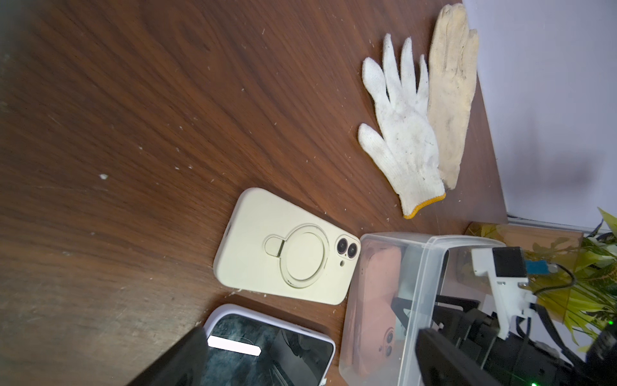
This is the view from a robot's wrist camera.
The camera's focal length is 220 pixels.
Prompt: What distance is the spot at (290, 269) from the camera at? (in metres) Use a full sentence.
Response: From the viewpoint of this photo, the spot at (290, 269) is 0.200 m away.

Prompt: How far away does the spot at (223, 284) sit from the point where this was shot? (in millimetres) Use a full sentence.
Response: The spot at (223, 284) appears at a camera distance of 174 mm.

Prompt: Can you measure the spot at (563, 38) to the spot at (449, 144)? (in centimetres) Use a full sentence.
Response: The spot at (449, 144) lies at a distance from the spot at (563, 38) of about 23.2 cm.

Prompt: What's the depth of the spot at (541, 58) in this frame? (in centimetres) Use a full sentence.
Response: The depth of the spot at (541, 58) is 37.4 cm.

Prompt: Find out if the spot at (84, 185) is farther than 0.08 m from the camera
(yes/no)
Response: Yes.

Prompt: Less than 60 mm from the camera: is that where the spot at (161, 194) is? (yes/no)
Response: No.

